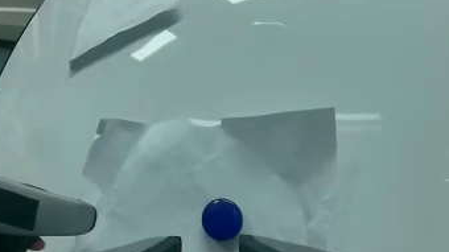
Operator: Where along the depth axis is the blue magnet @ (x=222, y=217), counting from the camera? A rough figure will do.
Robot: 13cm.
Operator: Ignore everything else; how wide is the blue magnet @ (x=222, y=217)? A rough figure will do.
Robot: 3cm.
